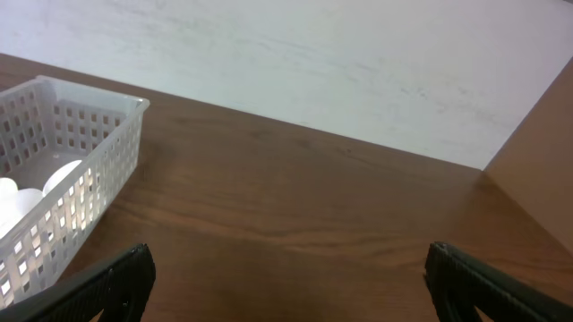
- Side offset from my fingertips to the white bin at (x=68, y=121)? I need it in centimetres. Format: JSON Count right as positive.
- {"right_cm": -25.6}
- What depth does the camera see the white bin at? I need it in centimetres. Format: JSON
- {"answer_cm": 33.9}
